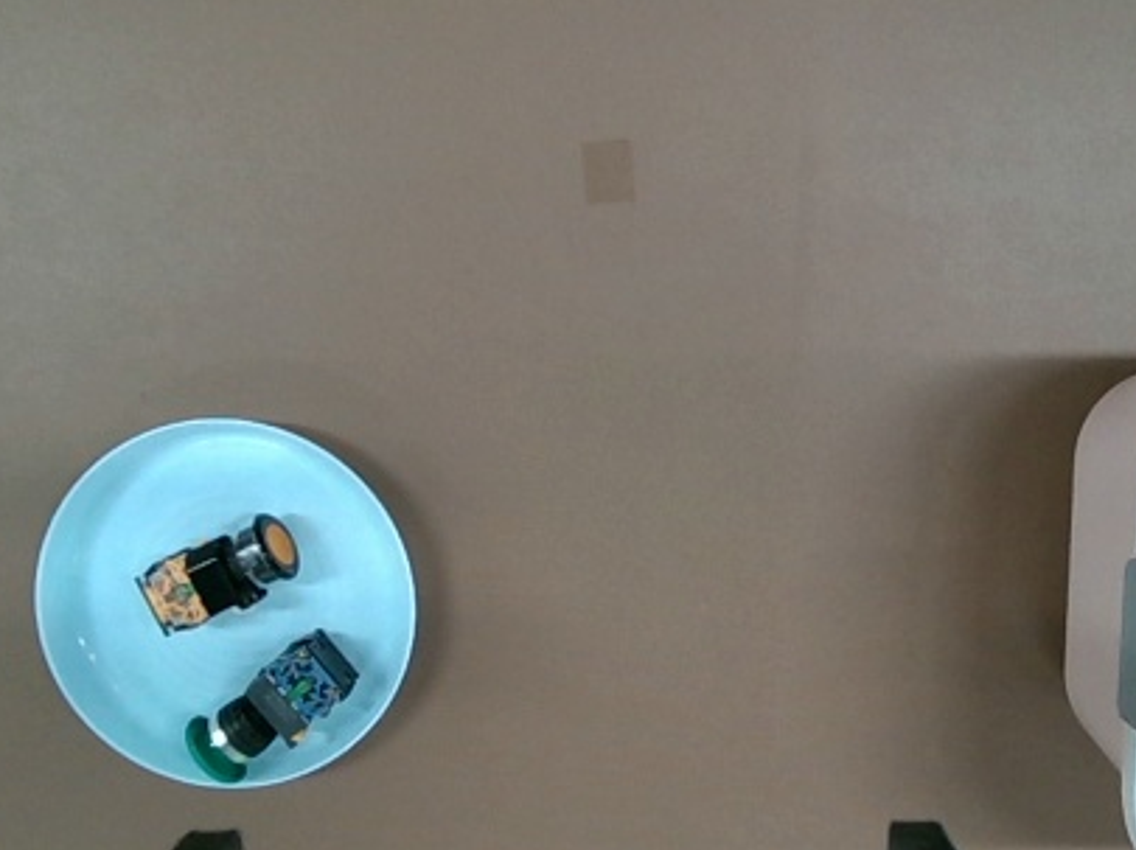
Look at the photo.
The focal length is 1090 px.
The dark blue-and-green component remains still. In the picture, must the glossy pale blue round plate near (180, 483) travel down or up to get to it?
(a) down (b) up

a

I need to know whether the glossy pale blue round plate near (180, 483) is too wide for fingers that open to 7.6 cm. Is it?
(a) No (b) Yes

b

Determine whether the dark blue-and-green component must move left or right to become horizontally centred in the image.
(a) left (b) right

b

